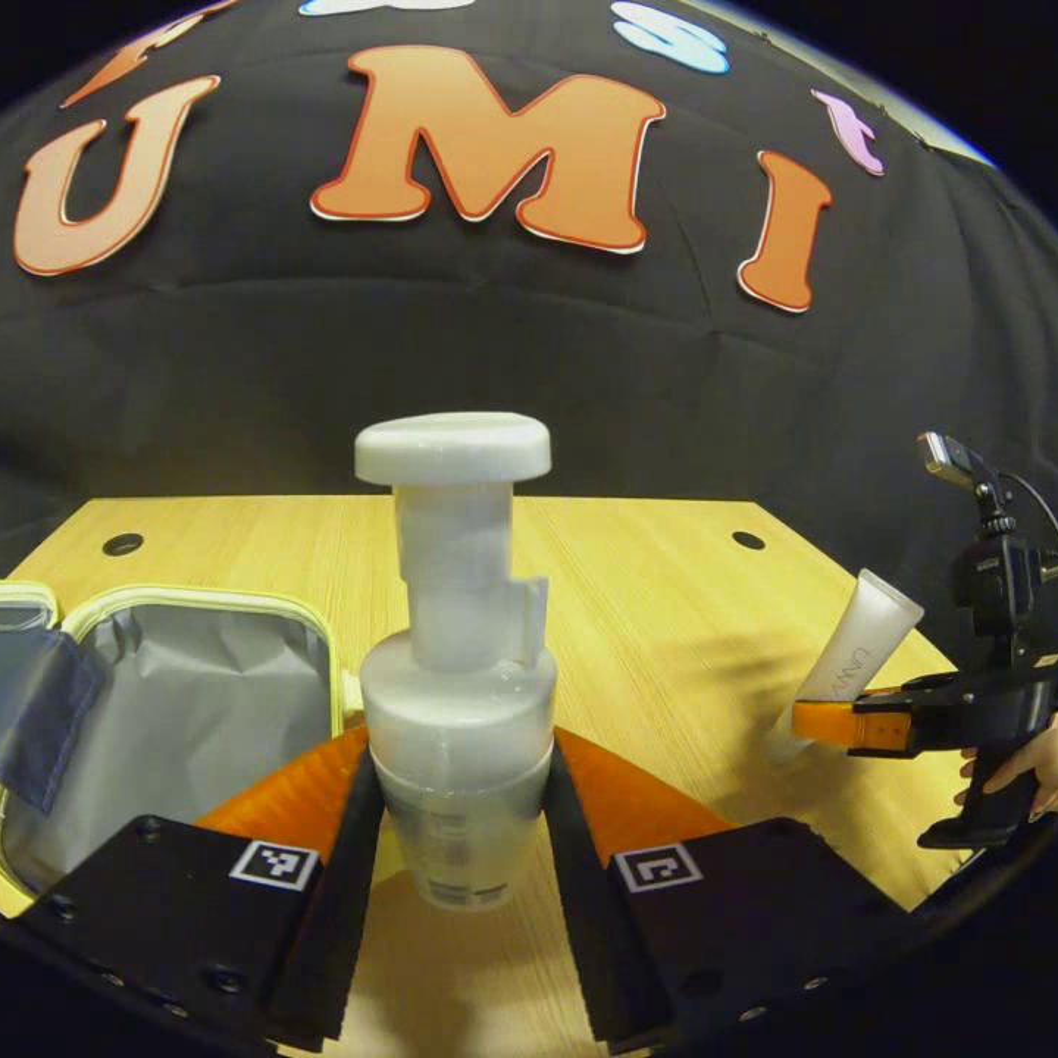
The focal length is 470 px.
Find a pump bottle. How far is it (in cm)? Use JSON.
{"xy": [457, 691], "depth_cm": 9.5}
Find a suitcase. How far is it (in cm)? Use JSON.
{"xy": [113, 707], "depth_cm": 28.5}
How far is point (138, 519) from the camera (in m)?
0.57
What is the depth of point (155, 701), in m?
0.31
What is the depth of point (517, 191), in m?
0.38
